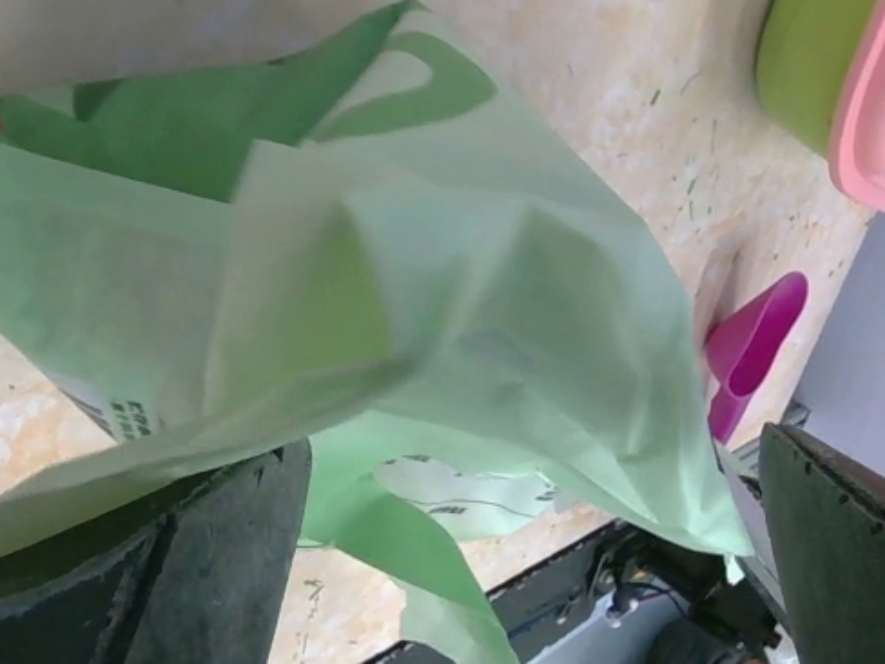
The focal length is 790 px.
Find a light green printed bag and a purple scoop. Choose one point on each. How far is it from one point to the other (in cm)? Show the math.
Light green printed bag: at (291, 249), depth ~ 11.4 cm
Purple scoop: at (746, 340), depth ~ 57.0 cm
Gap in the image plane ~ 19.1 cm
Depth gap = 57.0 - 11.4 = 45.6 cm
Straight-line distance = sqrt(gap in the image plane**2 + depth gap**2) = sqrt(19.1**2 + 45.6**2) = 49.4 cm
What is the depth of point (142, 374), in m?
0.16
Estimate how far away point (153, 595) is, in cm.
8.9
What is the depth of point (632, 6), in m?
0.37
